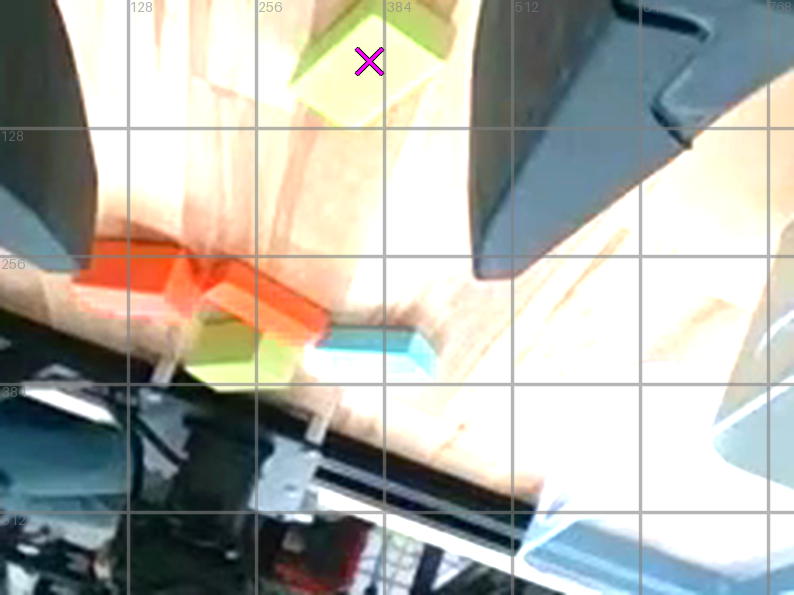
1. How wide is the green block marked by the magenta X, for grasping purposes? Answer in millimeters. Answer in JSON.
{"answer_mm": 32}
